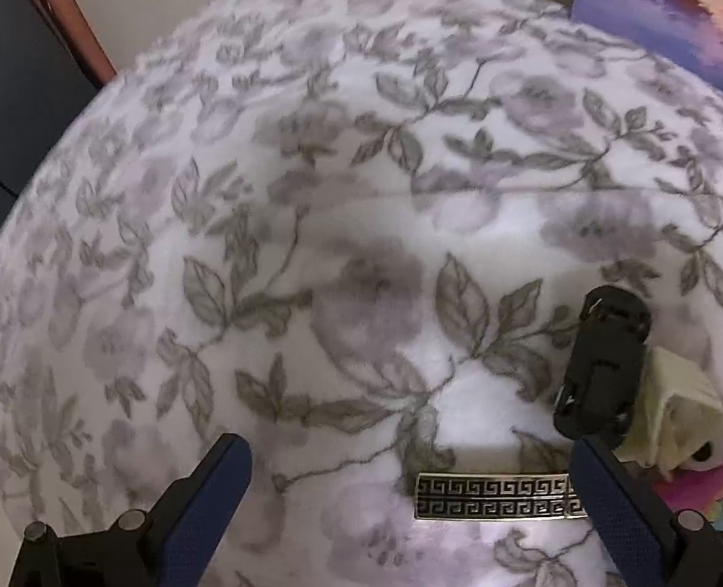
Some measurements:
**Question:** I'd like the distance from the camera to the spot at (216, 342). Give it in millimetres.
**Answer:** It's 202 millimeters away.

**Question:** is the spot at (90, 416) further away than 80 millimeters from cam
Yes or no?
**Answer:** yes

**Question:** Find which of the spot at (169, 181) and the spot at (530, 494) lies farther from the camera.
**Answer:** It's the spot at (169, 181).

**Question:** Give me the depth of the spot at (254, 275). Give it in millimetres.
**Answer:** I'd estimate 212 millimeters.

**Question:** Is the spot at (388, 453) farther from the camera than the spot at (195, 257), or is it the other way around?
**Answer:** The spot at (195, 257) is farther.

